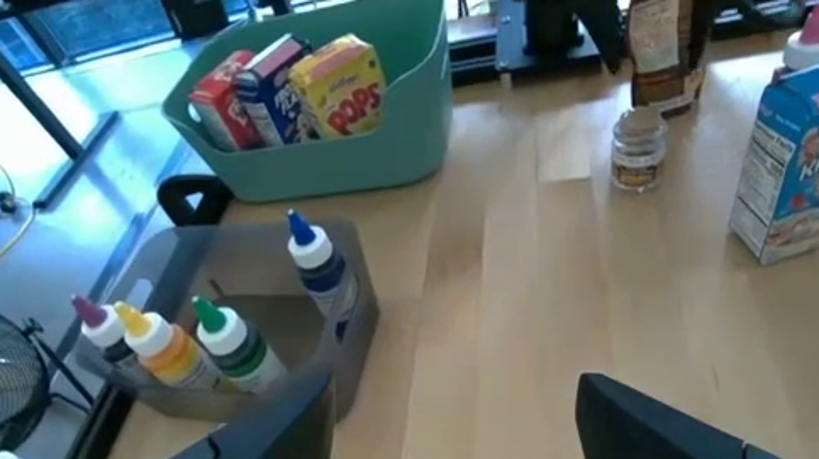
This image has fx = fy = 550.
1. From the camera's view, the space between the yellow-tipped bottle @ (173, 359) and the blue-capped bottle @ (321, 261) lies on which side of the blue-capped bottle @ (321, 261), right or left?
left
2. With image x growing to the right, if the target is the blue-capped bottle @ (321, 261) and the gripper is at the yellow-tipped bottle @ (173, 359), is the error (target x minus gripper x) positive or negative?
positive
